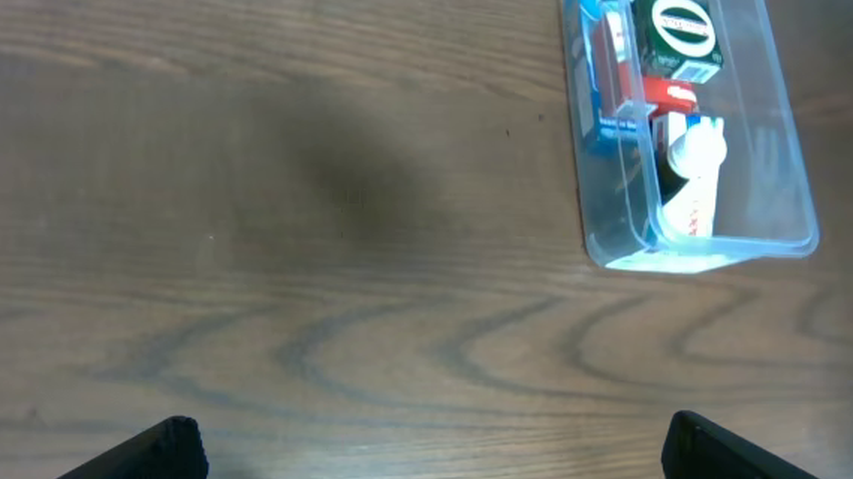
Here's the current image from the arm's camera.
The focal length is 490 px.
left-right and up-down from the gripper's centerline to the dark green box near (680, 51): Right 19 centimeters, up 6 centimeters.
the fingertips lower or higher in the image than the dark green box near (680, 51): Lower.
